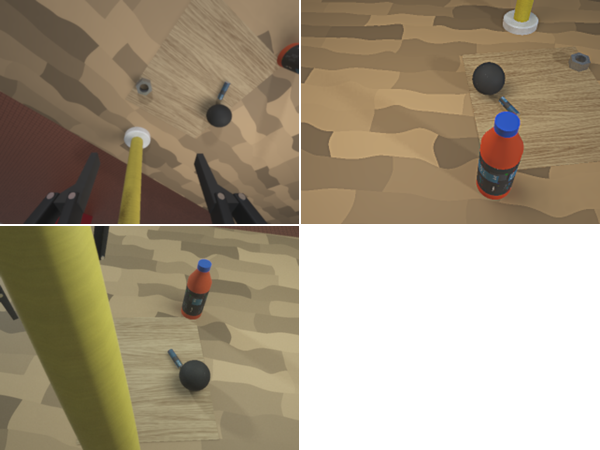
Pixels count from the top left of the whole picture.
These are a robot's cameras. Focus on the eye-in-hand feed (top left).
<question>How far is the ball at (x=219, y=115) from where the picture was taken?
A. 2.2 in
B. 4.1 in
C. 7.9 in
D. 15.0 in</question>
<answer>D.</answer>
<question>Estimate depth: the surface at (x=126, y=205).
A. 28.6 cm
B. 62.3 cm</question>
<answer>A.</answer>
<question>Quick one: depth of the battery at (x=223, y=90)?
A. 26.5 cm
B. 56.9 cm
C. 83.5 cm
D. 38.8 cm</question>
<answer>D.</answer>
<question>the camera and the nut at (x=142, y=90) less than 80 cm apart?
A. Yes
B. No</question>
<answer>A.</answer>
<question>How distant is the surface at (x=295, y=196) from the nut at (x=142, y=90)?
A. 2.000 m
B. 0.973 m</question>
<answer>B.</answer>
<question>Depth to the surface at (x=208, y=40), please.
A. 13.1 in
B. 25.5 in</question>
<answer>A.</answer>
